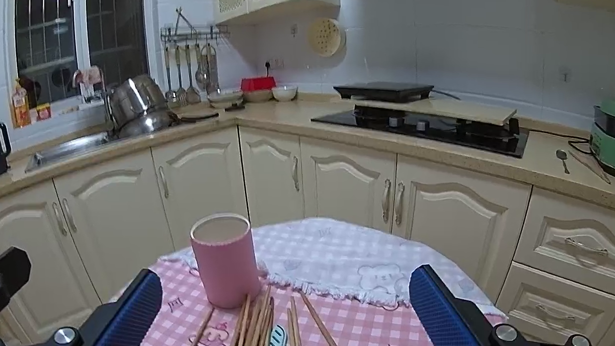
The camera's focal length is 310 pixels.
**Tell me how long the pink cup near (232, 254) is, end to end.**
approximately 13 cm

